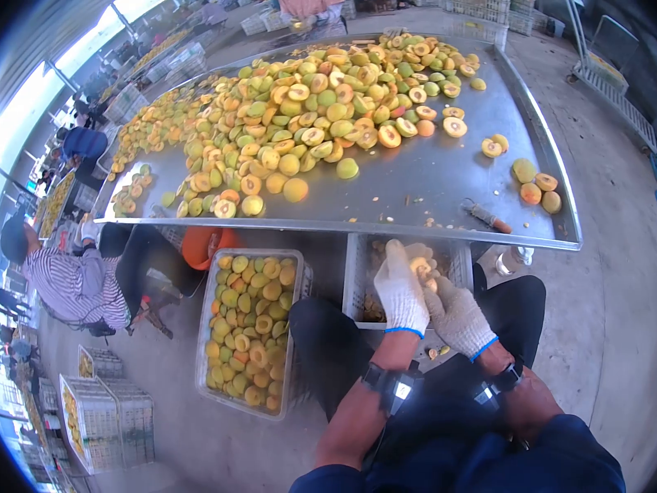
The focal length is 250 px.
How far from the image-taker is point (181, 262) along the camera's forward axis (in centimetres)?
112.4

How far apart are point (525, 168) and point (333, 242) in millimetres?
768

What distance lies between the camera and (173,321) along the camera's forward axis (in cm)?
113.7

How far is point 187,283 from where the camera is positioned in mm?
1127

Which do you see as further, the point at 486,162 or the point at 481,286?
the point at 481,286

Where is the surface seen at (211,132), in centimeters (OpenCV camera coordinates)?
(-50.5, -48.7, 91.7)

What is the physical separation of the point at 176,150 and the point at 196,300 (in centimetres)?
76.4

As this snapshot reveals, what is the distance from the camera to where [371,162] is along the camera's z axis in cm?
66.9

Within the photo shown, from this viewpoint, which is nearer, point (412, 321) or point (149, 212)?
point (412, 321)

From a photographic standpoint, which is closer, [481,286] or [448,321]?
[448,321]

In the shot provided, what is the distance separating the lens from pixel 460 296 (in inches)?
13.07

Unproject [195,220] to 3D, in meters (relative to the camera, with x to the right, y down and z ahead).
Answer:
(-0.418, -0.083, 0.717)

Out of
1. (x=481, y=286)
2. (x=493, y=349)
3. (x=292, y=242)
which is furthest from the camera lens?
(x=292, y=242)

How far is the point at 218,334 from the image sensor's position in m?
0.766

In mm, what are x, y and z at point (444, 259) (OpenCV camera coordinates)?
(450, 48, 908)

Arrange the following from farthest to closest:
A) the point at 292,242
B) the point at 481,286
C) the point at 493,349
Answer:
the point at 292,242
the point at 481,286
the point at 493,349

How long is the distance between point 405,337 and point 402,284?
7.5cm

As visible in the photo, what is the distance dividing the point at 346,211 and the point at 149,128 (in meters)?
1.279

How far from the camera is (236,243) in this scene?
975 millimetres

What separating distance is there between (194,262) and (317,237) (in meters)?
0.559

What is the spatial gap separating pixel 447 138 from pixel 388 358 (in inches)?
24.91

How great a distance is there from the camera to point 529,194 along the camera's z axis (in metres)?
0.511

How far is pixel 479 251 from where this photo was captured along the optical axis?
0.641 meters
